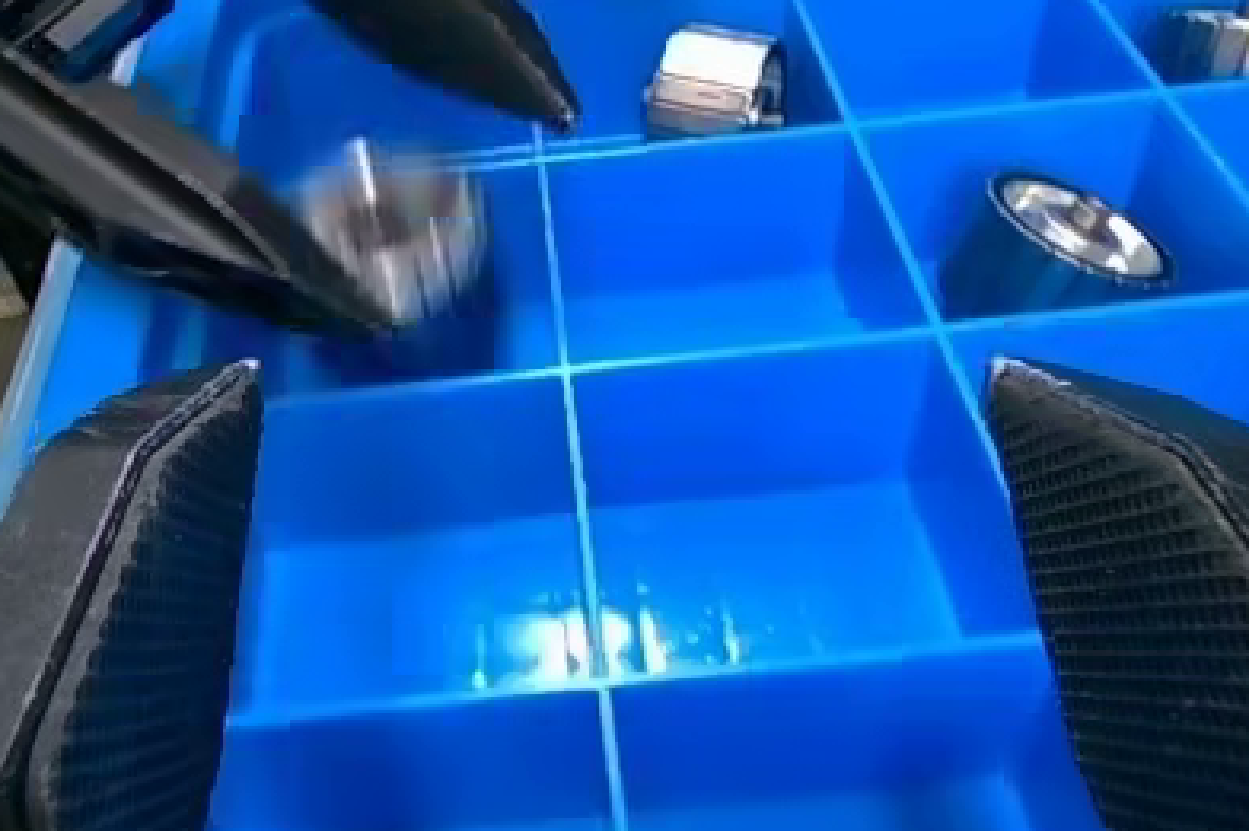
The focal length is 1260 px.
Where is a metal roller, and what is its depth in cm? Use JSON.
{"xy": [1043, 249], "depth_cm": 19.9}
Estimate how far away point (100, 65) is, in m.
0.188
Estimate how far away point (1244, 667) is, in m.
0.069
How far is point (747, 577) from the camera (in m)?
0.189
